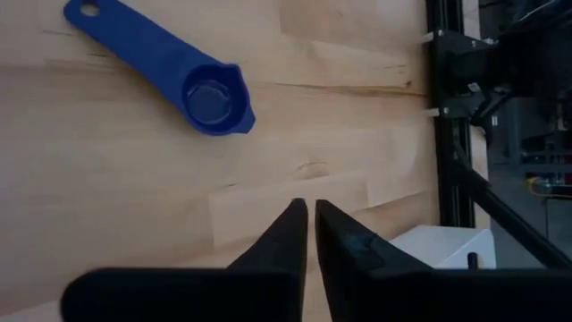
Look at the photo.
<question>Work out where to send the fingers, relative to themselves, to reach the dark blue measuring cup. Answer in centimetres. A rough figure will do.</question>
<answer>7 to the left, then 4 up, then 12 forward</answer>
